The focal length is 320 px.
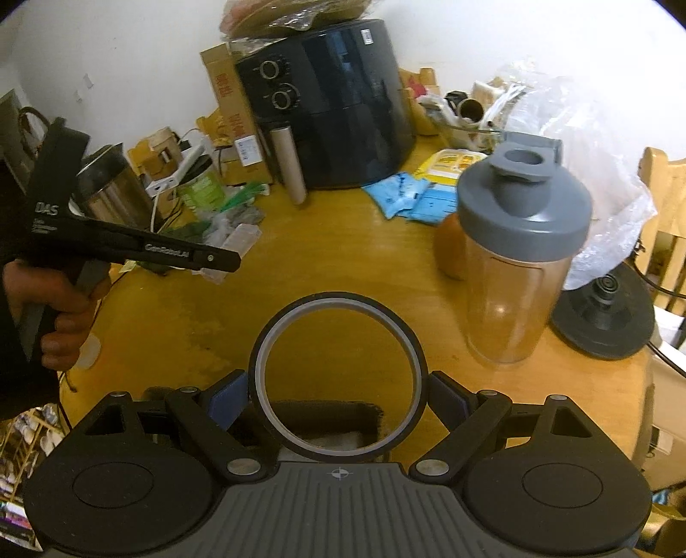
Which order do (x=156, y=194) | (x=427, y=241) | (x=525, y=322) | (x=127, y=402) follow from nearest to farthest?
(x=127, y=402), (x=525, y=322), (x=427, y=241), (x=156, y=194)

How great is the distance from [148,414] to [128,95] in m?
1.639

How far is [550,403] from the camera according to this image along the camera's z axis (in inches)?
3.08

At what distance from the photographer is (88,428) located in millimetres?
58

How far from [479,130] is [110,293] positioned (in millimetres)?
782

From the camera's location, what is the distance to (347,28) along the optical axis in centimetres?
35.1

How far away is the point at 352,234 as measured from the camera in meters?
0.469

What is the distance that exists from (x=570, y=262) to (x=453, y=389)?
0.132 m

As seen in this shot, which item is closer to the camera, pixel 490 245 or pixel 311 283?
pixel 490 245

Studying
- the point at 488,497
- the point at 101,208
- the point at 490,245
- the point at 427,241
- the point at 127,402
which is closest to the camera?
the point at 488,497

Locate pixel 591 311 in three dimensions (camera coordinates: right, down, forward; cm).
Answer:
(26.3, 1.4, 25.9)

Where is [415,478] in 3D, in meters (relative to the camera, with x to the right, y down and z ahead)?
(0.014, 0.034, 0.052)

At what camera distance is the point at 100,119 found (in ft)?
3.854

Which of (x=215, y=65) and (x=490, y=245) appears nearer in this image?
(x=490, y=245)

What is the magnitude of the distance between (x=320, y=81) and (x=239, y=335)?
387 millimetres

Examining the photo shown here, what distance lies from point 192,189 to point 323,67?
0.355 metres

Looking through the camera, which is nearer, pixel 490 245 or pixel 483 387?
pixel 490 245

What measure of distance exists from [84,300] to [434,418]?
1.005 feet

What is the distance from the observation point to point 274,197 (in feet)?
2.038

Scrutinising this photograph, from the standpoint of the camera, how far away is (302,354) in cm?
35.3

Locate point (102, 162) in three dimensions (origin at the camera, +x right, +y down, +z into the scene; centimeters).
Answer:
(-53.8, -30.7, 53.5)

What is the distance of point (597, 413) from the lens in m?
0.211

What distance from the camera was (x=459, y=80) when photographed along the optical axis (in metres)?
0.575
